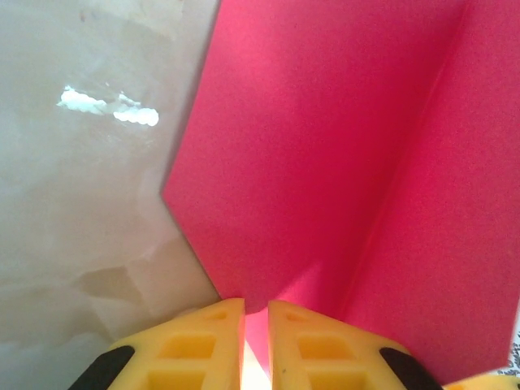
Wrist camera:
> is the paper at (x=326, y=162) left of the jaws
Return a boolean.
False
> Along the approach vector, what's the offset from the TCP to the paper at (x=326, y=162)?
Around 15 millimeters
